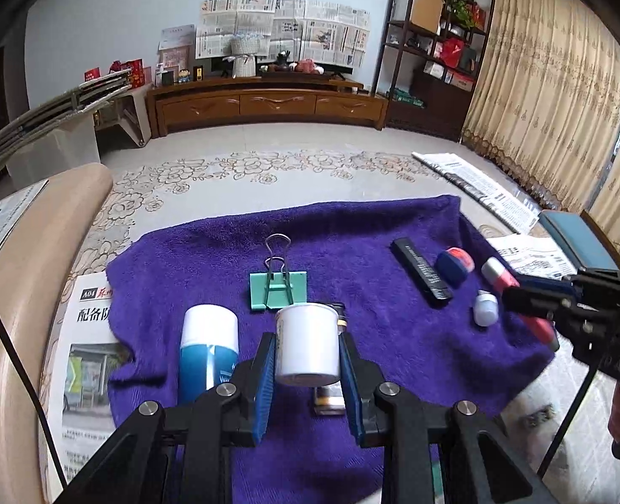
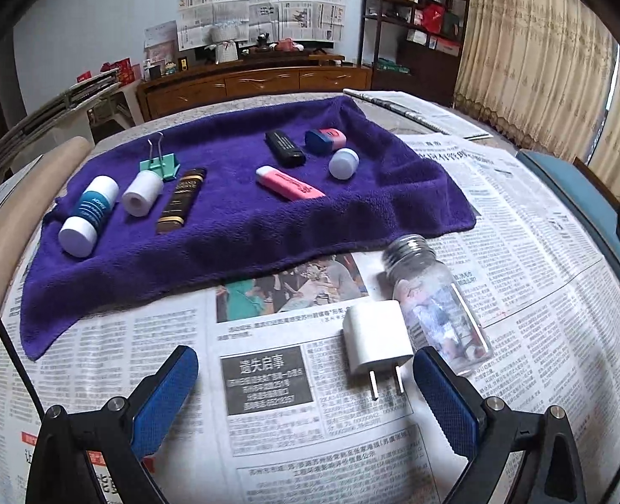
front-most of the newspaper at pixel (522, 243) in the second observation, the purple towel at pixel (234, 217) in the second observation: The purple towel.
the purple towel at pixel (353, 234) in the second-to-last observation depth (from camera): 25 cm.
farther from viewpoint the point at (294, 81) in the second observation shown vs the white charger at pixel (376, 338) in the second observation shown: The point at (294, 81) in the second observation shown.
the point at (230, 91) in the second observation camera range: 161 cm.
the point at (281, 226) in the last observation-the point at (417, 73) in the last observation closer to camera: The point at (281, 226) in the last observation.
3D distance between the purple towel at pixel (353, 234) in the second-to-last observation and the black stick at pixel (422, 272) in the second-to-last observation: 8 cm.
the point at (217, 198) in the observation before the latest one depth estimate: 29 cm.
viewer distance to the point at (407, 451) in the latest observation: 9 cm.
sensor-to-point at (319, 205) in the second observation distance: 14 cm.
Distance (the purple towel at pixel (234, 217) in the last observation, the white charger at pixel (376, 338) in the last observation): 9 cm.
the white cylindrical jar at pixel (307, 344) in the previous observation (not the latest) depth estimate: 10 cm.
